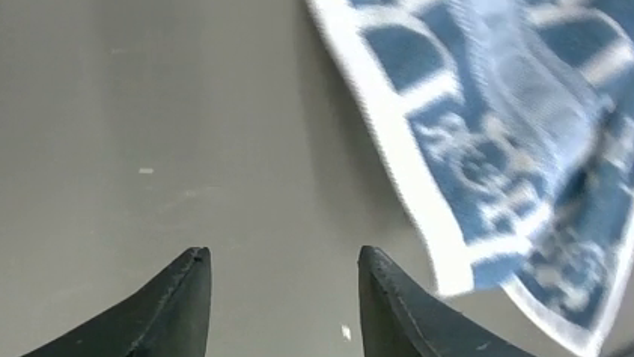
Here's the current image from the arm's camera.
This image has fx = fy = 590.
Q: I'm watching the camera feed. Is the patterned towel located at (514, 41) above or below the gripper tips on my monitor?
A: Above.
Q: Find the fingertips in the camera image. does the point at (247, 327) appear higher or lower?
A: Lower.
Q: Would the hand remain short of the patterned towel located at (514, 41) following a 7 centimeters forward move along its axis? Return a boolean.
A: True
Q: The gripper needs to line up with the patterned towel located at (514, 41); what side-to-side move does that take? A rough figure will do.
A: Right by 11 centimeters.
